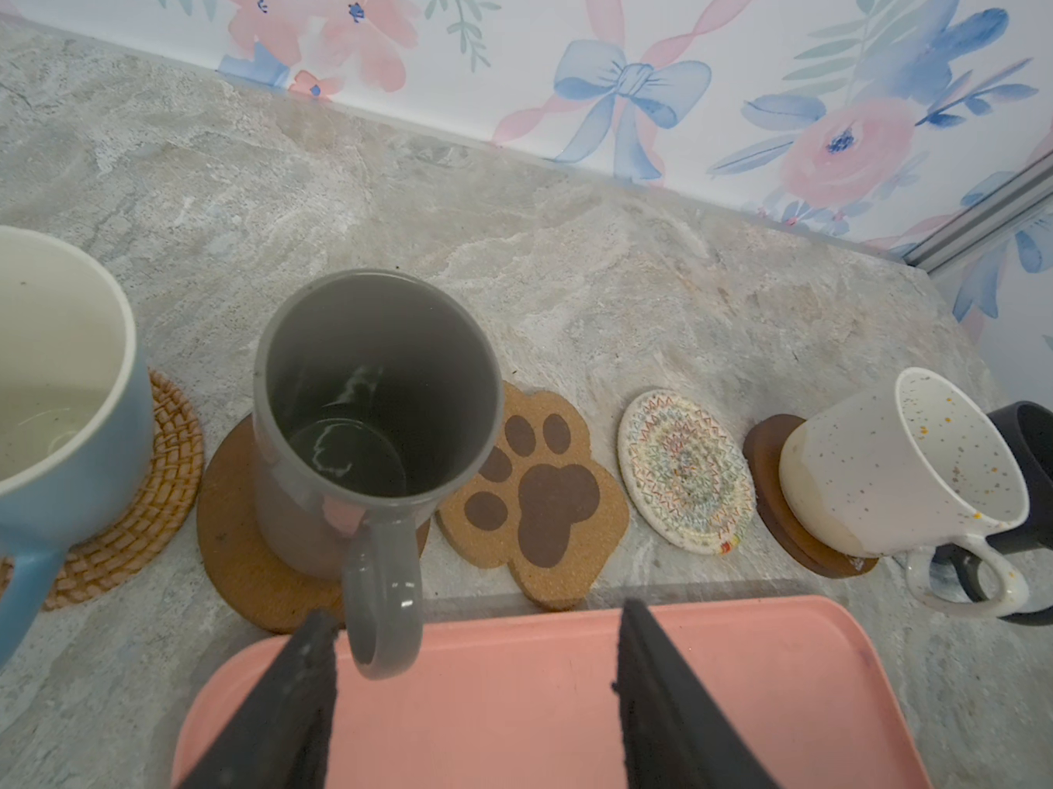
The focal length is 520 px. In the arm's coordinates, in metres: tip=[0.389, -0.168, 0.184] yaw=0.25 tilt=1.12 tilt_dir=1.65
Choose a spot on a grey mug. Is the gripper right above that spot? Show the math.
Grey mug: at (376, 413)
Where the gripper would land: (375, 681)
Gap right in the image ≈ 0.001 m
Gap up in the image ≈ 0.111 m
Image right, in the arm's axes = (cos(yaw), sin(yaw)) = (cos(0.25), sin(0.25)) = (0.969, 0.247)
Image up, in the arm's axes = (-sin(yaw), cos(yaw)) = (-0.247, 0.969)
Move = gap right × image right + gap up × image up = 0.001 × (0.969, 0.247) + 0.111 × (-0.247, 0.969) = (-0.026, 0.108) m
Target = tip + move = (0.389, -0.168) + (-0.026, 0.108) = (0.363, -0.060) m
Distance to move = √((-0.026)² + 0.108²) = 0.111 m
Lined up (within 0.02 m)? 0.111 ≥ 0.02, so no
